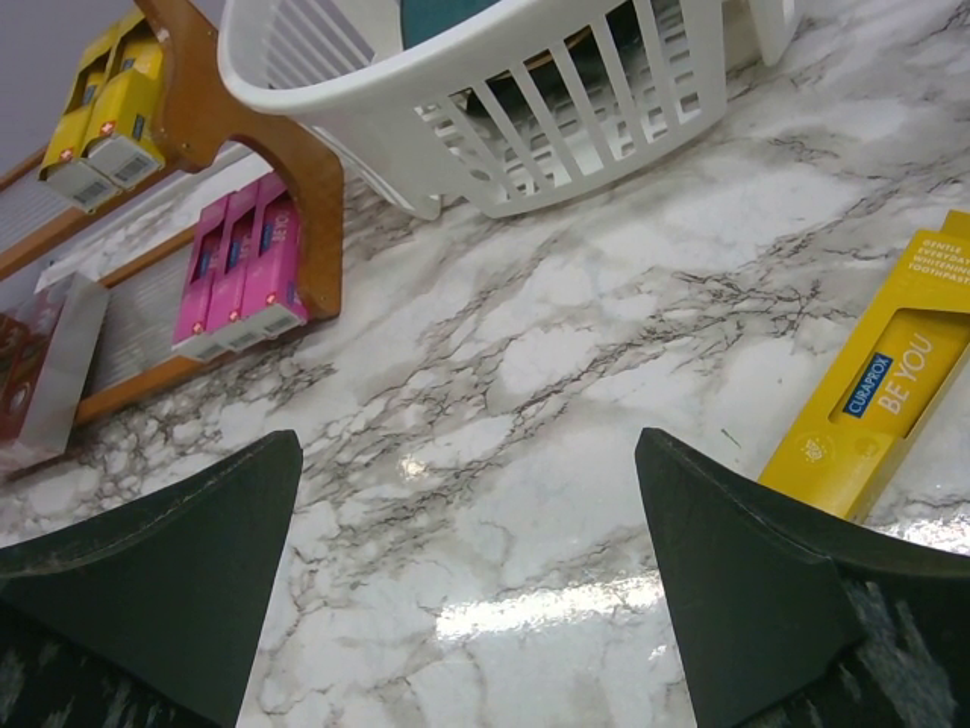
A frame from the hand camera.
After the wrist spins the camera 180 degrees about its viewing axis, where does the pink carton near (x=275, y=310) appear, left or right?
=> right
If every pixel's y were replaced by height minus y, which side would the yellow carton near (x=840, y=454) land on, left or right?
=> right
